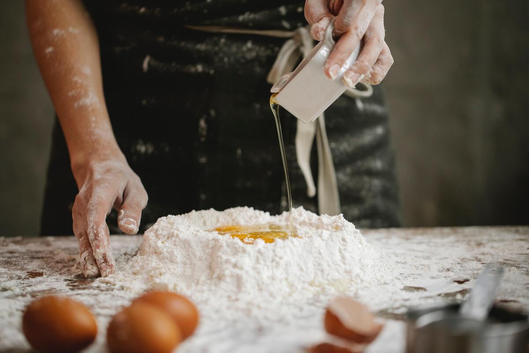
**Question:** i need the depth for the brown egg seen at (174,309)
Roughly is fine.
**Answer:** 59cm.

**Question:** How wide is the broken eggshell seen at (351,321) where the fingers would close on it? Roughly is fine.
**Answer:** 5cm.

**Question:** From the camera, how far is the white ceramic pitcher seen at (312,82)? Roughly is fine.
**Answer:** 72cm.

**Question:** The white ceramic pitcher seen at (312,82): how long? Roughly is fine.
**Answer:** 10cm.

